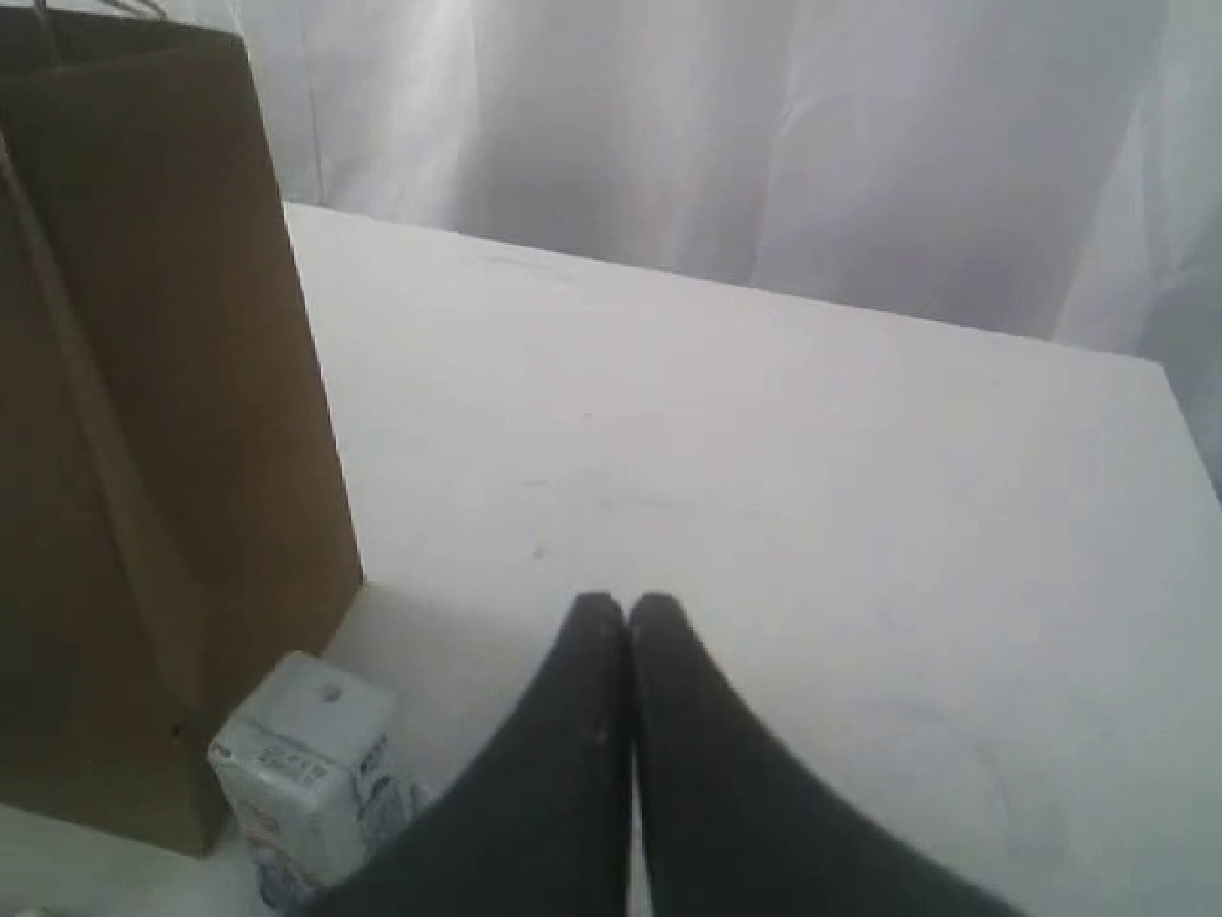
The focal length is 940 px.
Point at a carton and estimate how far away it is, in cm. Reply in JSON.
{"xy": [308, 774], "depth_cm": 27.8}
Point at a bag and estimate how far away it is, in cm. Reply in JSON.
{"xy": [155, 421], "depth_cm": 27.9}
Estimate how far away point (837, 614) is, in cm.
47.5
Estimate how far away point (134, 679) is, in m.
0.30
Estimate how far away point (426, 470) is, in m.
0.54
